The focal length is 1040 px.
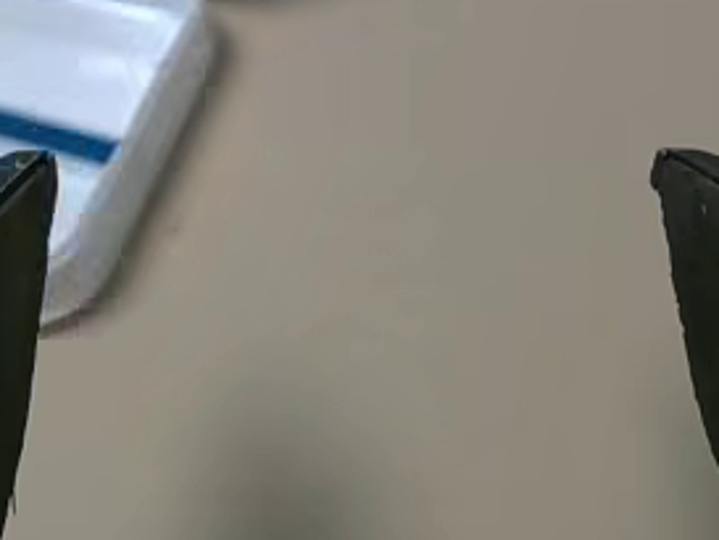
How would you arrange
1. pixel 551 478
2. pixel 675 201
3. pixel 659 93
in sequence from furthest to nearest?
pixel 659 93 → pixel 551 478 → pixel 675 201

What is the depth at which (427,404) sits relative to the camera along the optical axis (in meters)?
0.182

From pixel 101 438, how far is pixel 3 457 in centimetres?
7.8

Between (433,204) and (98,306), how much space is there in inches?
2.60

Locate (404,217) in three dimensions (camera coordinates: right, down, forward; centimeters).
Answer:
(0.8, -1.0, 20.1)

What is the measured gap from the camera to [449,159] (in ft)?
0.684

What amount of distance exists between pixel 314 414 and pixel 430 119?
0.068m

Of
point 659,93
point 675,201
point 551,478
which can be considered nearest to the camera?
point 675,201

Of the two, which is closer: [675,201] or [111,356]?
[675,201]

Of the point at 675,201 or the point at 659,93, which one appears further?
the point at 659,93

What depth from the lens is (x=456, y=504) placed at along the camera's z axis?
17.3 centimetres

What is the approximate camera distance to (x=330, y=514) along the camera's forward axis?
0.172 metres

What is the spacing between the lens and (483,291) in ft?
0.634

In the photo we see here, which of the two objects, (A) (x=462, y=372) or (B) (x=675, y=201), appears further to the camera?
(A) (x=462, y=372)

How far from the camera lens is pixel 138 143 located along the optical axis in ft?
0.655

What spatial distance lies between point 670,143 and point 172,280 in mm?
103

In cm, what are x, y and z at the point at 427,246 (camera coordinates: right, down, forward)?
(1.2, -0.5, 19.8)

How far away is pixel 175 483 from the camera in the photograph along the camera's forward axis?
17.3 centimetres

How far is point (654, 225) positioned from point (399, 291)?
0.168 feet

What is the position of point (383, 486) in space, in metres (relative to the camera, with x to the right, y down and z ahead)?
(0.003, 0.034, 0.174)

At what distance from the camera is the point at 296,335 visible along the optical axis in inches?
7.38

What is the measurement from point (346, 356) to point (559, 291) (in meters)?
0.041

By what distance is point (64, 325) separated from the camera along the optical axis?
187 mm
